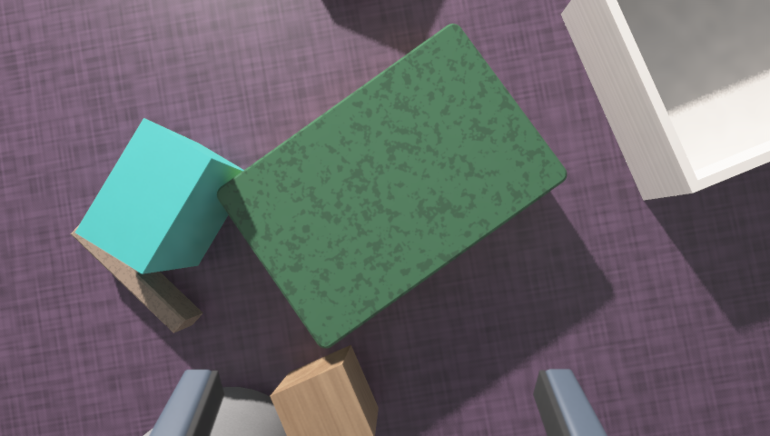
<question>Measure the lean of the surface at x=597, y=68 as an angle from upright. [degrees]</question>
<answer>0</answer>
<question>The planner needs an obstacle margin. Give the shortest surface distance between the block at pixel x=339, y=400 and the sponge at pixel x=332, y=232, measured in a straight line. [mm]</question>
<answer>7</answer>
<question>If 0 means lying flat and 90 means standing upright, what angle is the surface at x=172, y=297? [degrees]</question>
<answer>90</answer>
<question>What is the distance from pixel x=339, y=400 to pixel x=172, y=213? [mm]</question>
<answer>90</answer>
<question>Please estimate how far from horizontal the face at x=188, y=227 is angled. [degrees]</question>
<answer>90</answer>
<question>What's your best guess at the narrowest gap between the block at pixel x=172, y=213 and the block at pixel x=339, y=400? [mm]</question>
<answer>62</answer>
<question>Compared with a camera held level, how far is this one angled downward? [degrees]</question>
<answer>87</answer>
